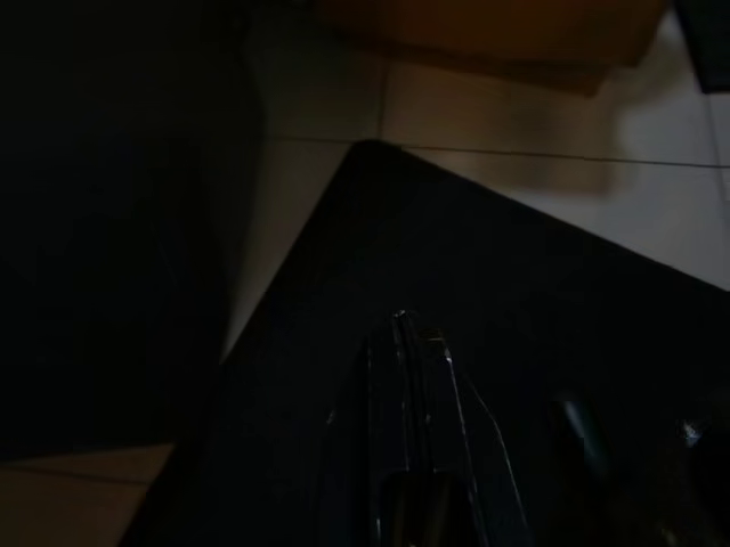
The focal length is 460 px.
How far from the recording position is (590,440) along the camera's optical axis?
56.0 centimetres

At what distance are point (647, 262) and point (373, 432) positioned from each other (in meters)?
0.720

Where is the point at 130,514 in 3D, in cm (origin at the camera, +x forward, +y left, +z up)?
(54.5, 29.0, -29.3)

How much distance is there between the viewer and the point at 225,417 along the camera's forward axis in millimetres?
583

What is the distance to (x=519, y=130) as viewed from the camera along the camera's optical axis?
2.509 ft

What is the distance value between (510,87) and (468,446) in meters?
0.837

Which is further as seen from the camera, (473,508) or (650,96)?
(650,96)

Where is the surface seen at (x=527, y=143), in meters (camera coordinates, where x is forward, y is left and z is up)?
(0.756, -0.267, 0.220)

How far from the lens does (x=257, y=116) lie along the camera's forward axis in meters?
0.694

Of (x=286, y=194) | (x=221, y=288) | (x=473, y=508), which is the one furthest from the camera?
(x=286, y=194)

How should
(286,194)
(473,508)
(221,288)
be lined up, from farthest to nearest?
(286,194), (221,288), (473,508)

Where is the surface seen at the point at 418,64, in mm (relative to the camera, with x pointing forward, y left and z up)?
(798, -88, 372)

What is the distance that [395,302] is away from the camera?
25.45 inches

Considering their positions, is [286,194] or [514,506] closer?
[514,506]

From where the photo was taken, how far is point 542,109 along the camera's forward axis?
0.778 meters

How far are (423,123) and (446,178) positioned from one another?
112 mm

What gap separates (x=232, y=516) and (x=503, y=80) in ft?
2.608

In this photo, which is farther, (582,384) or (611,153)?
(611,153)

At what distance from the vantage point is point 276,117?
0.778 m

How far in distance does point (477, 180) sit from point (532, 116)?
0.165m

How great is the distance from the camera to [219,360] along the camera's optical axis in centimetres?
60.8

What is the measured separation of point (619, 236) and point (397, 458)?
2.383 ft

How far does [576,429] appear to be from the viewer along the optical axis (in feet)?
1.853
